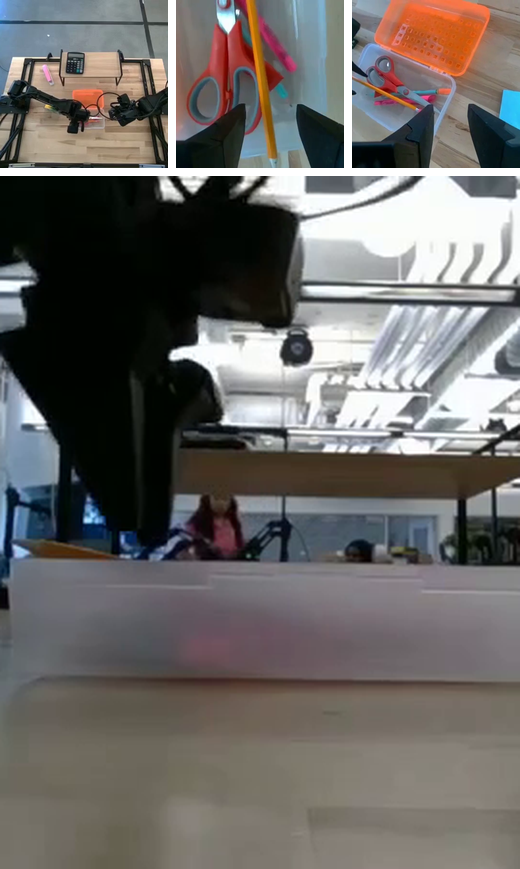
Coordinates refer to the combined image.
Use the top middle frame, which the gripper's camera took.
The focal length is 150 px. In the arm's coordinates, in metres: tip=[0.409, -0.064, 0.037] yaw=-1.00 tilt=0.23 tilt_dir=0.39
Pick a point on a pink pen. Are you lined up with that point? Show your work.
Pink pen: pixel (270, 39)
Where the gripper would land: (274, 111)
Offset right in the picture ≈ 0.001 m
Offset up in the picture ≈ 0.057 m
Picture right, in the arm's axes = (cos(yaw), sin(yaw)) = (cos(-1.00), sin(-1.00)) = (0.540, -0.841)
Picture up, in the arm's axes = (-sin(yaw), cos(yaw)) = (0.841, 0.540)
Move = offset right × picture right + offset up × picture up = 0.001 × (0.540, -0.841) + 0.057 × (0.841, 0.540) = (0.048, 0.030) m
Goal = tip + move = (0.409, -0.064) + (0.048, 0.030) = (0.457, -0.034) m
Distance to move = √(0.048² + 0.030²) = 0.057 m
Lined up (within 0.02 m)? 0.057 ≥ 0.02, so no
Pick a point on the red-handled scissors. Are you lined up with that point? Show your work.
Red-handled scissors: pixel (227, 79)
Where the gripper would land: (274, 111)
Offset right in the picture ≈ -0.038 m
Offset up in the picture ≈ 0.022 m
Picture right, in the arm's axes = (cos(yaw), sin(yaw)) = (cos(-1.00), sin(-1.00)) = (0.540, -0.841)
Picture up, in the arm's axes = (-sin(yaw), cos(yaw)) = (0.841, 0.540)
Move = offset right × picture right + offset up × picture up = -0.038 × (0.540, -0.841) + 0.022 × (0.841, 0.540) = (-0.002, 0.044) m
Goal = tip + move = (0.409, -0.064) + (-0.002, 0.044) = (0.407, -0.020) m
Distance to move = √((-0.002)² + 0.044²) = 0.044 m
Lined up (within 0.02 m)? 0.044 ≥ 0.02, so no
